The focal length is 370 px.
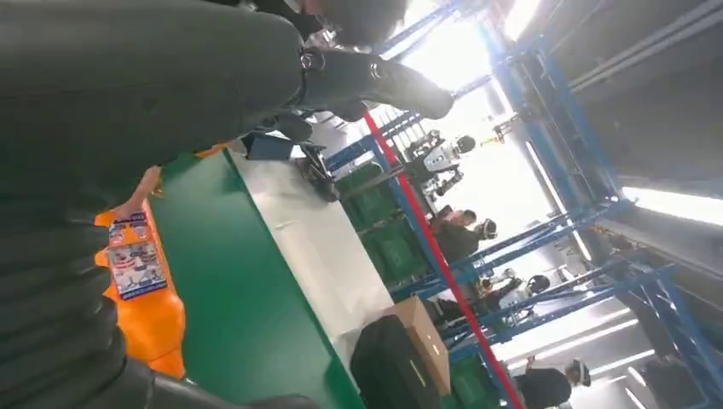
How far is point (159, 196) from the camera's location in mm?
513

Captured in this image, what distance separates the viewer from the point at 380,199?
7.795ft

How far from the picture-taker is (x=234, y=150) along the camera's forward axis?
0.787 m

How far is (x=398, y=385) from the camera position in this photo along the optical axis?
74.7cm

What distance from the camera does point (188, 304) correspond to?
18.56 inches
